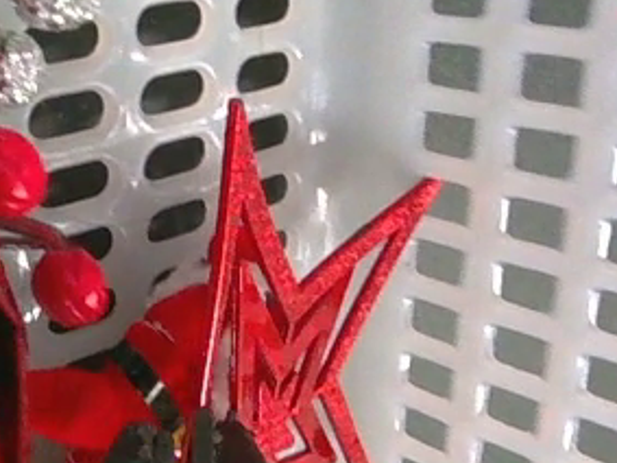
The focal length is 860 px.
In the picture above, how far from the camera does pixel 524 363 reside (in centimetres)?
13.5

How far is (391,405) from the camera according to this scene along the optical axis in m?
0.15

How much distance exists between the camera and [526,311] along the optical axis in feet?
0.43

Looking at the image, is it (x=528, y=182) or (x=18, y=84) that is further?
(x=528, y=182)

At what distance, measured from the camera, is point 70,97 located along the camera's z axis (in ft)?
0.34

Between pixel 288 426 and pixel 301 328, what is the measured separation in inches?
0.60

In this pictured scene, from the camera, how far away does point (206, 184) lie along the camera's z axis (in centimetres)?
12.3

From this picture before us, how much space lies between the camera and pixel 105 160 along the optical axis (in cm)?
11.0

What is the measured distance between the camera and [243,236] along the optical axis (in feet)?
0.38

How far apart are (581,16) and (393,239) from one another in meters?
0.04

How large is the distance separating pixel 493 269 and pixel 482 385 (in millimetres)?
20

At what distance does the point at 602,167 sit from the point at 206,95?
0.05 meters

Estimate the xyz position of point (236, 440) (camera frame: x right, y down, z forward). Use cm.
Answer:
(-0.7, 2.0, 8.5)

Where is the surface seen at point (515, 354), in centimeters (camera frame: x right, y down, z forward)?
(3.0, 1.8, 13.5)

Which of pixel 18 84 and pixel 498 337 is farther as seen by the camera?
pixel 498 337

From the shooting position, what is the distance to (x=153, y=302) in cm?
12.4

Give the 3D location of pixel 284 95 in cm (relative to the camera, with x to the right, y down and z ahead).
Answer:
(-0.4, -2.0, 12.7)

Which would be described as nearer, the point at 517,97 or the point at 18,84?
the point at 18,84

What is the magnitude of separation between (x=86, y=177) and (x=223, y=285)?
0.075 feet

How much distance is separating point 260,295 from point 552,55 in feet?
0.16

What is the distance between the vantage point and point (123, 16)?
4.11 inches
